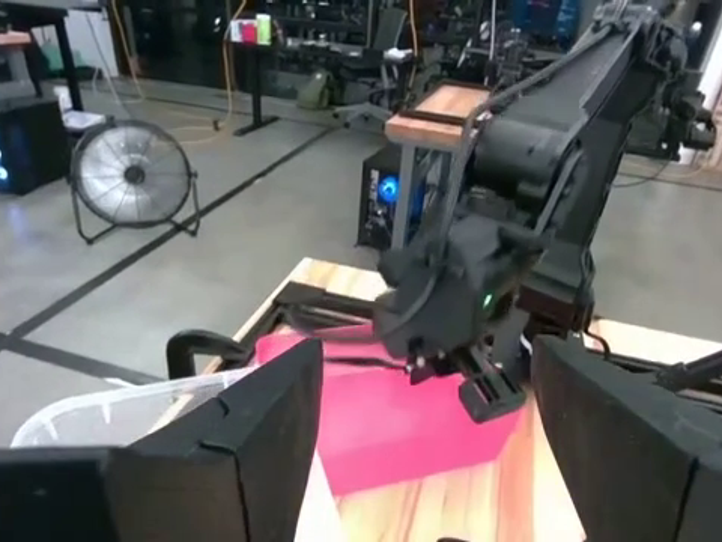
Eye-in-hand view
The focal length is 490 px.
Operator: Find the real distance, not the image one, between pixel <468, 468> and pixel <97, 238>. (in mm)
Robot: 2651 mm
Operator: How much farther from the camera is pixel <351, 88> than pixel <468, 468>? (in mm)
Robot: 4133 mm
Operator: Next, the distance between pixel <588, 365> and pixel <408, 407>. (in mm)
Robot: 509 mm
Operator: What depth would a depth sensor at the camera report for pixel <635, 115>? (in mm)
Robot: 480 mm
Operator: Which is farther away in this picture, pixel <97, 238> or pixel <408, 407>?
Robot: pixel <97, 238>
